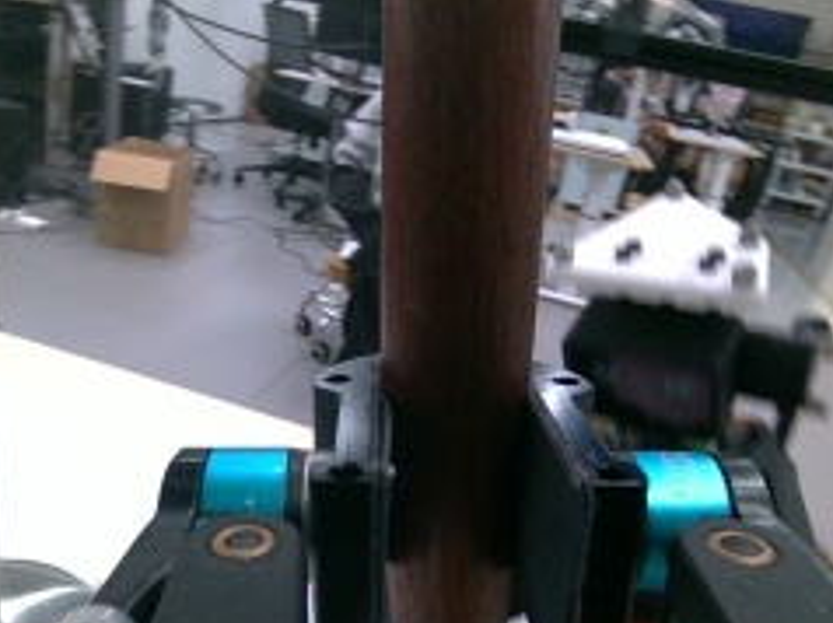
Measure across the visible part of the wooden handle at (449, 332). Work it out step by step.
Actual size ≈ 1.6 cm
Edge pixels: (383, 328), (530, 338)
Size in the image = √((530 - 383)² + (338 - 328)²) = 147 px
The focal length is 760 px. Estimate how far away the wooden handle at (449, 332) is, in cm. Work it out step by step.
Distance = focal length · actual size / size in the image = 760 · 1.6 / 147 = 8.3 cm
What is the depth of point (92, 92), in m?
3.42
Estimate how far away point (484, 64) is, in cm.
6.9
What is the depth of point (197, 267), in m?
3.02
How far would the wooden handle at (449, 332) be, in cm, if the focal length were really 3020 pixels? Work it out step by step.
Distance = focal length · actual size / size in the image = 3020 · 1.6 / 147 = 32.9 cm
